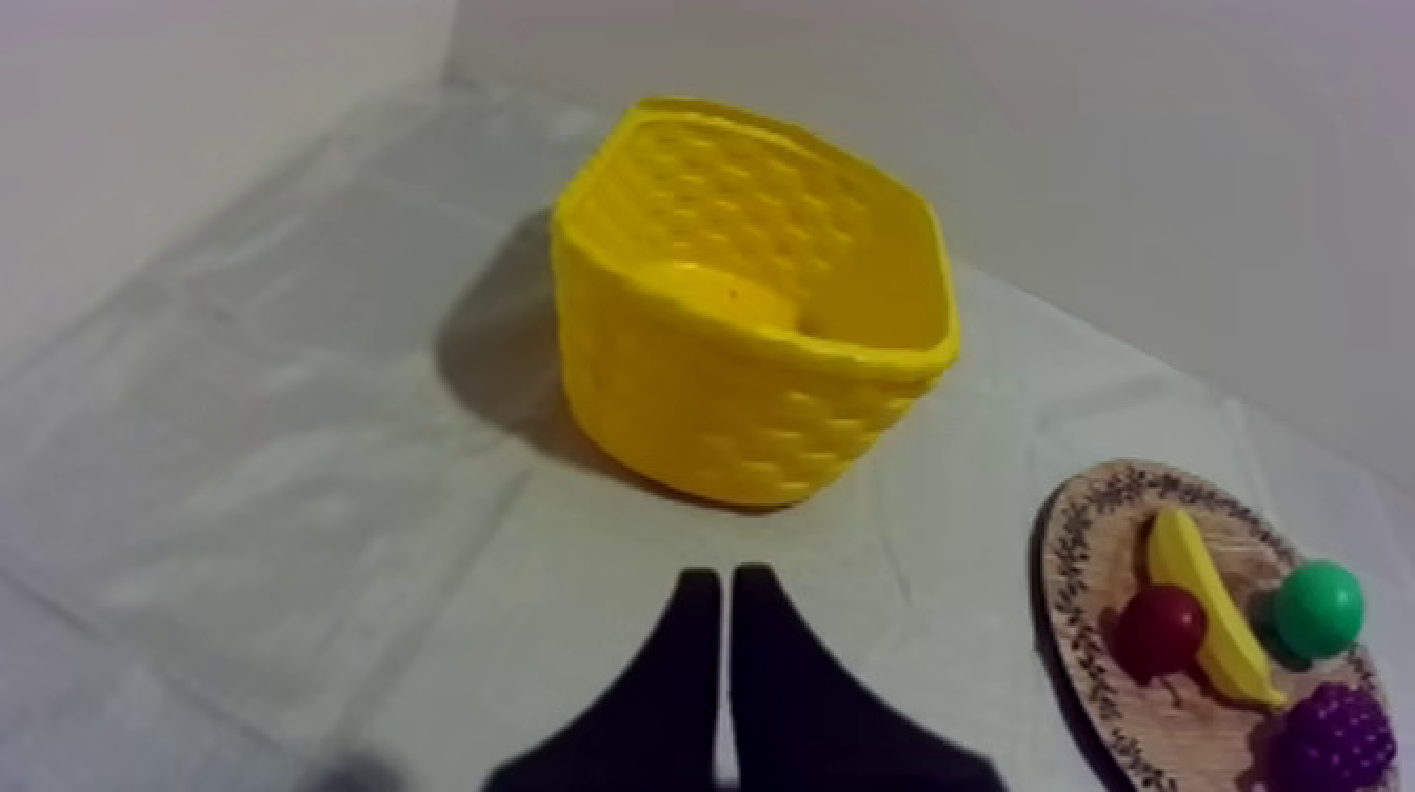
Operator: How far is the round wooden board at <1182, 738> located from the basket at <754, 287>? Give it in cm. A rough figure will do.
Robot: Approximately 38 cm.
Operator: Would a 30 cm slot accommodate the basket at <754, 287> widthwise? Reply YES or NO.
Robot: YES.
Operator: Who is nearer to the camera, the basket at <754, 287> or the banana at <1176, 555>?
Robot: I'd say the banana.
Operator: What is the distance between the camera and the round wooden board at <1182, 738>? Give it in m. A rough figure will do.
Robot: Depth: 0.34 m.
